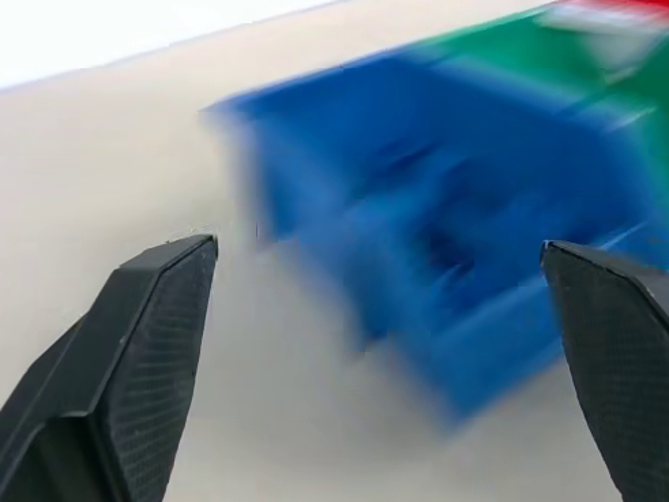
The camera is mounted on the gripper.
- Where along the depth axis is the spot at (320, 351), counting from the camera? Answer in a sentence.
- The z-distance from the camera to the spot at (320, 351) is 222 mm.
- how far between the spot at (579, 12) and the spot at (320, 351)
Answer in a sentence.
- The straight-line distance between the spot at (579, 12) and the spot at (320, 351) is 269 mm.
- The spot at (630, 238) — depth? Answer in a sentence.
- As far as I can tell, the spot at (630, 238) is 193 mm from the camera.
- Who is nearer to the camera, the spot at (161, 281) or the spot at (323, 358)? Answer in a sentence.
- Between the spot at (161, 281) and the spot at (323, 358), the one more in the foreground is the spot at (161, 281).
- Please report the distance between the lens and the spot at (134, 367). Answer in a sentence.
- The spot at (134, 367) appears at a camera distance of 66 mm.
